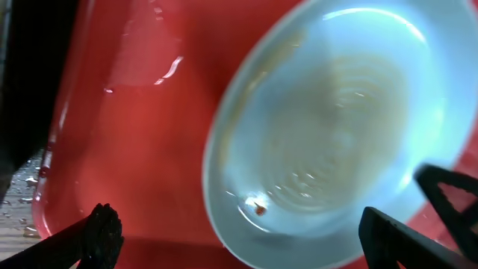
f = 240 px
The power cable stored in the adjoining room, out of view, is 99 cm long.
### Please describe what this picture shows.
A pale, round dish rests in a glossy red tray, with black gripper parts visible at the edge of the view.

### how much to move the arm left or right and up or down so it lines up with the plate near (337,128)
(in meters) Count right and up as positive.
[0.060, 0.011]

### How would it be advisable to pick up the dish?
Grasp it gently by the rim.

### Work out where to send the fingers, relative to themselves, to reach the tray near (134,149). (in meters) Positive means right and up and forward.
[-0.051, 0.014, 0.032]

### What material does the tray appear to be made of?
It appears to be made of plastic.

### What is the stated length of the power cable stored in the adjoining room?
99 cm.

